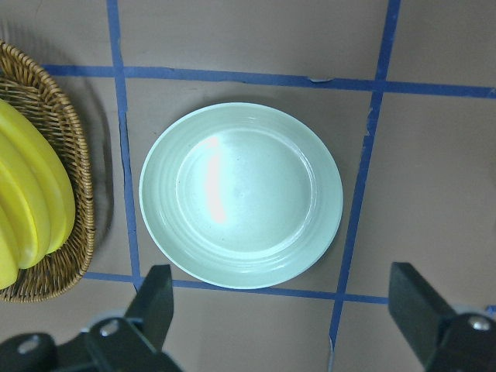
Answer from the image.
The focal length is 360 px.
Horizontal alignment with the basket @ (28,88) requires moving which way, left or right?
Left.
How far past the fingertips, in the pointing direction, is the basket? Use centimetres.
Around 19.4 cm.
What lateral correction lines the TCP up with the plate @ (242,189)? Use centimetres.
Left: 2.8 cm.
In the gripper's camera frame: up or down to point at the basket?
Up.
How far in front of the tool tip does the plate @ (242,189) sit along the gripper's axis, ignoring sideways offset? Use centimetres.
Around 20.7 cm.
